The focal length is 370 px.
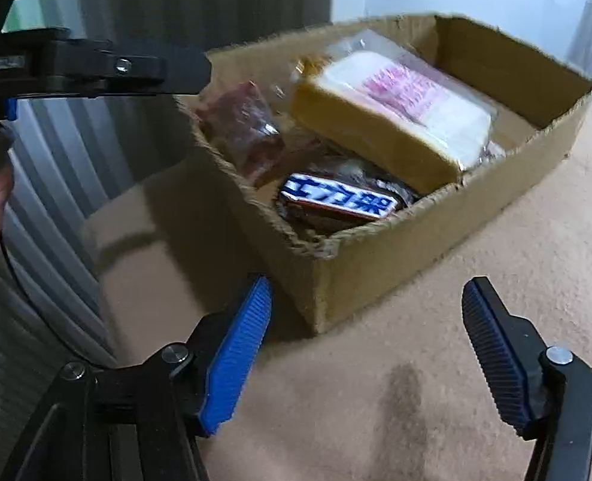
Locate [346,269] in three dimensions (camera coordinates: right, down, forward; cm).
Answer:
(1.7, 1.0, 12.7)

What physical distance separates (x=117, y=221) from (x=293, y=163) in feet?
0.380

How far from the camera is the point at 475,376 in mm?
137

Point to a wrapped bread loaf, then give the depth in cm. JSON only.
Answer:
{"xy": [392, 109], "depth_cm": 17.6}

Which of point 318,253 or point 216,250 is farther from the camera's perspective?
point 216,250

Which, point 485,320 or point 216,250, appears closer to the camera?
point 485,320

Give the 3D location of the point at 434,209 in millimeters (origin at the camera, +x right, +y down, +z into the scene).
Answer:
(51, -11, 131)

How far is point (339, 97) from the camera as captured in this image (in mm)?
183

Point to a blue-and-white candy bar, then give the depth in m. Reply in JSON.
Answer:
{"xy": [342, 198], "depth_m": 0.179}

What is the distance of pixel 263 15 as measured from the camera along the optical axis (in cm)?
33.5

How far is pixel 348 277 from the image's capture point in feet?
0.434

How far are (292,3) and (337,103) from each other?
0.565 ft

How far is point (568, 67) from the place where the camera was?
0.199m

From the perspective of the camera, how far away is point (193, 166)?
236 millimetres

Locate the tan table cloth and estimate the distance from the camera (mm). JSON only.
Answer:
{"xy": [572, 288], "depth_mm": 155}

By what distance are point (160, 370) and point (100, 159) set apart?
1.143 feet

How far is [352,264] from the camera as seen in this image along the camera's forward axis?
12.6cm

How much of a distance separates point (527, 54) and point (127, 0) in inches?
14.18

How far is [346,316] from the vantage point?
16.0cm

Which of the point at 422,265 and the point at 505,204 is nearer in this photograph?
the point at 422,265

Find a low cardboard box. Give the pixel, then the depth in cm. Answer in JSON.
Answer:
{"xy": [422, 222], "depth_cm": 13.3}
